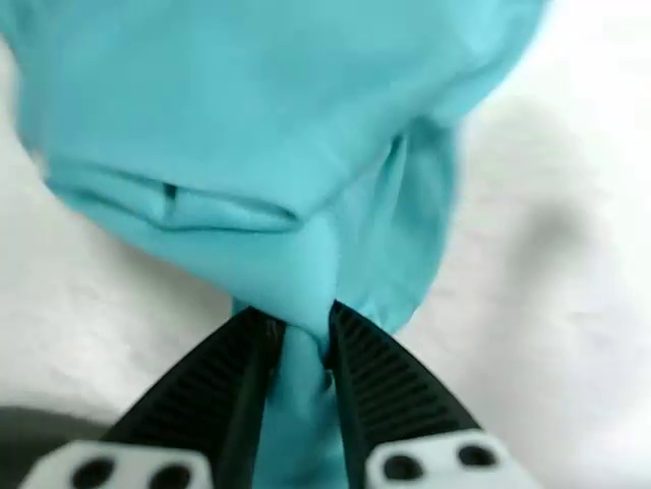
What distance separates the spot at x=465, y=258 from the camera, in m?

0.186

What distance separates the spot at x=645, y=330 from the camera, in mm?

196

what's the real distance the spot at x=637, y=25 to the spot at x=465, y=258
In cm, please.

9.9

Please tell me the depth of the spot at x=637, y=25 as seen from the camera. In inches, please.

6.2

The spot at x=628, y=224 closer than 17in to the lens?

Yes.

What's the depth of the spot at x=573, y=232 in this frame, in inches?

7.2

